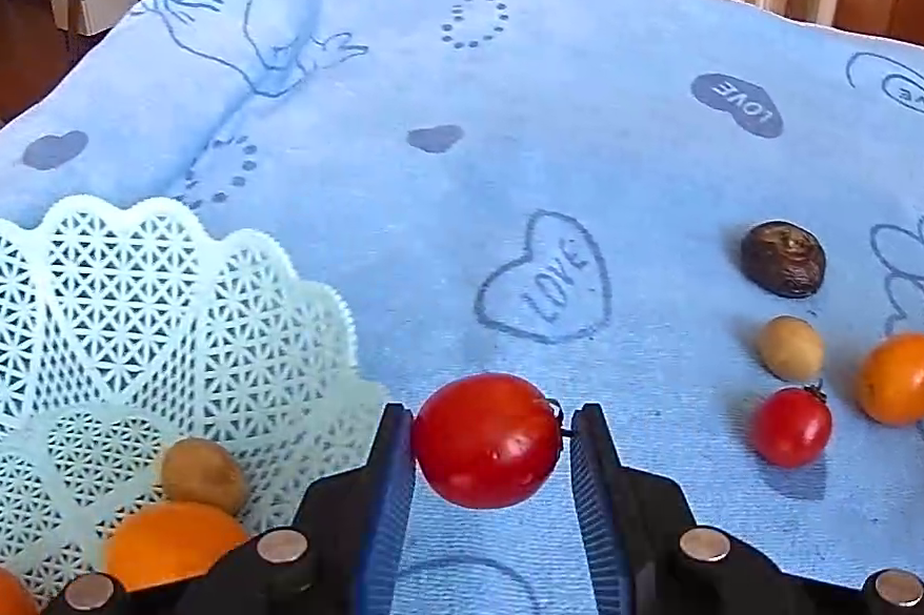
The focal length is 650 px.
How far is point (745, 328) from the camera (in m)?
0.26
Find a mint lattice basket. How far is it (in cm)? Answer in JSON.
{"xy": [18, 378], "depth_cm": 20.1}
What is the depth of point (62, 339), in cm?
21.3
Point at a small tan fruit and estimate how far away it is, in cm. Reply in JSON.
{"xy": [789, 345], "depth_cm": 23.5}
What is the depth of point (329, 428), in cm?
18.6
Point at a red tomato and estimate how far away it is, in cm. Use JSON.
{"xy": [485, 439], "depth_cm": 11.3}
